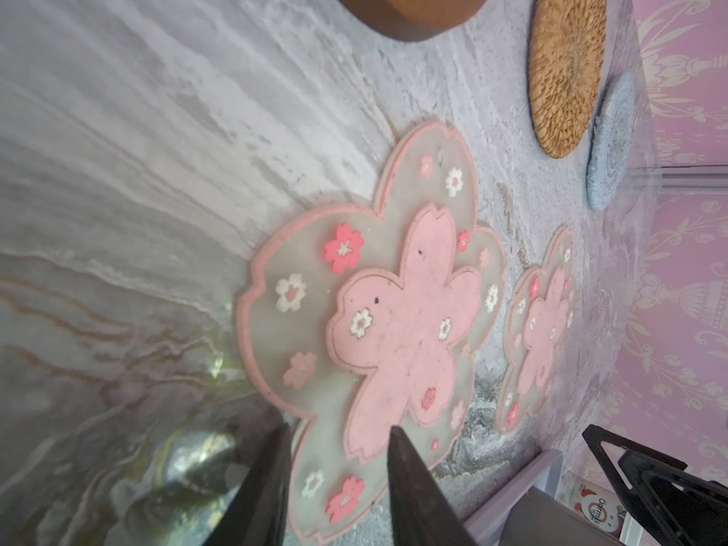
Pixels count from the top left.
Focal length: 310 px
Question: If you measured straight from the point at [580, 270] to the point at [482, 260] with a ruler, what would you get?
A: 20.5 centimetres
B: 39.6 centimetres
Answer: A

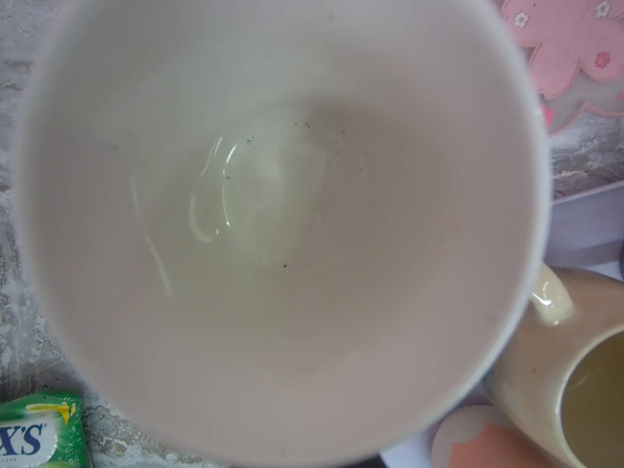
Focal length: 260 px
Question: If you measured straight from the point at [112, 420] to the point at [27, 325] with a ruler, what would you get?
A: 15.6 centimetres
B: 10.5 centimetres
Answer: B

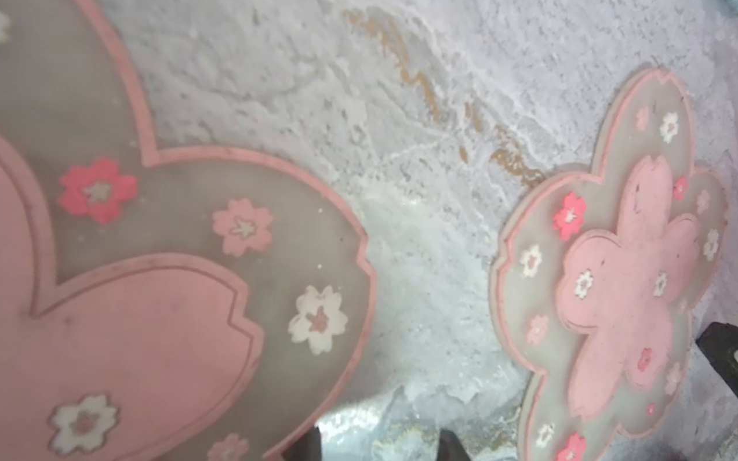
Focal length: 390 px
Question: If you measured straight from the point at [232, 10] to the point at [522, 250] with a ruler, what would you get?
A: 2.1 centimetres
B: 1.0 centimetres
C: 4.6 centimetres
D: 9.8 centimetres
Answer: D

